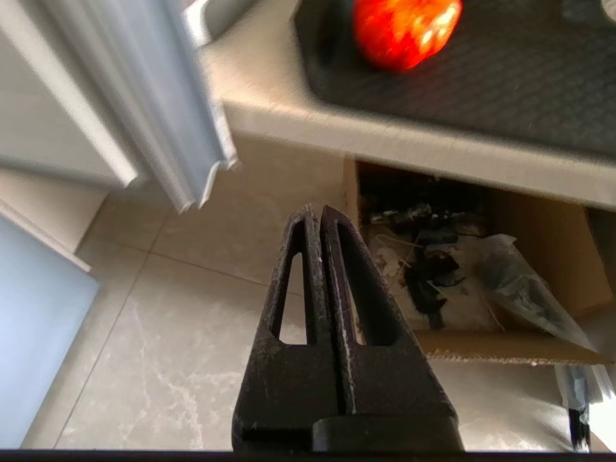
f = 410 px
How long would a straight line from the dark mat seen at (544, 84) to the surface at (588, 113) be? 3.9 centimetres
